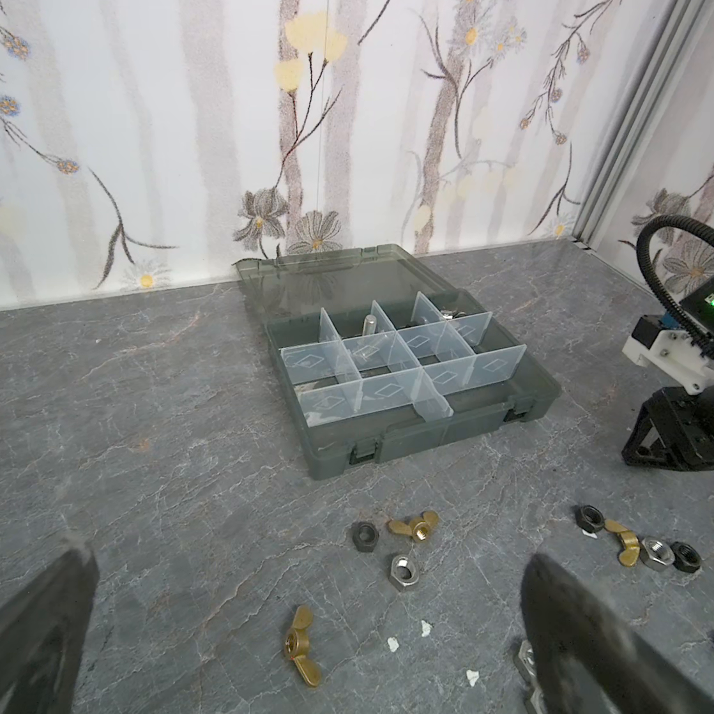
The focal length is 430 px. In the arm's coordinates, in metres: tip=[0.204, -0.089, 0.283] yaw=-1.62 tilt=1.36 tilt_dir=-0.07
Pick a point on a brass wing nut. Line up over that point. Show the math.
Brass wing nut: at (299, 632)
Where the gripper would land: below the image
Gap right in the image: about 0.017 m
Gap up in the image: about 0.074 m
Image right, in the arm's axes = (cos(yaw), sin(yaw)) = (cos(-1.62), sin(-1.62)) = (-0.049, -0.999)
Image up, in the arm's axes = (-sin(yaw), cos(yaw)) = (0.999, -0.049)
Move = gap right * image right + gap up * image up = 0.017 * (-0.049, -0.999) + 0.074 * (0.999, -0.049) = (0.073, -0.021) m
New position = tip + move = (0.204, -0.089) + (0.073, -0.021) = (0.277, -0.110) m
Distance to move = sqrt(0.073^2 + (-0.021)^2) = 0.076 m
Already lined up (within 0.02 m)? 0.076 >= 0.02, so no
